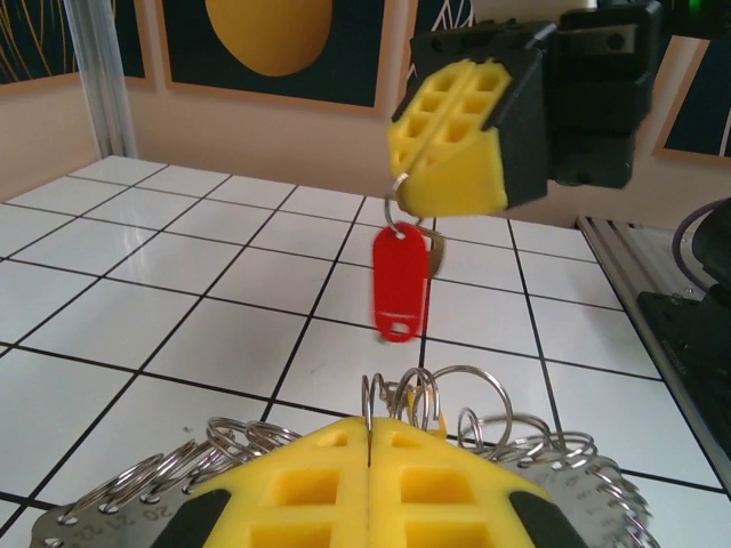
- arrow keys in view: false
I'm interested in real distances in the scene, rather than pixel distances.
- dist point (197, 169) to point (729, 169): 77.5 cm
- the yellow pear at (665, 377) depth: no yellow pear visible
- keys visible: true
